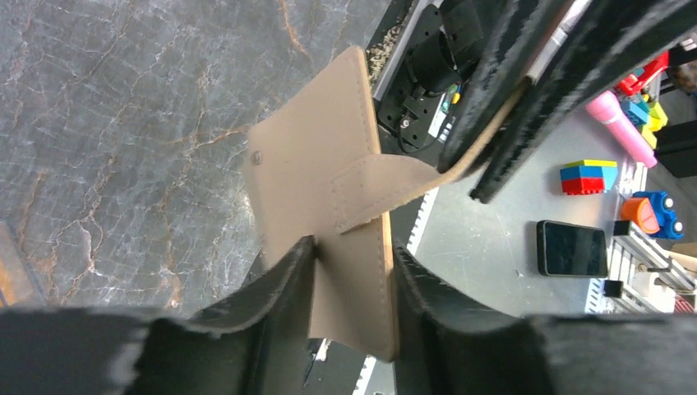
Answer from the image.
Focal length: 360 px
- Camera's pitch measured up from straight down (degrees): 28°
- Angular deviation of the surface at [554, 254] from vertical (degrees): 89°
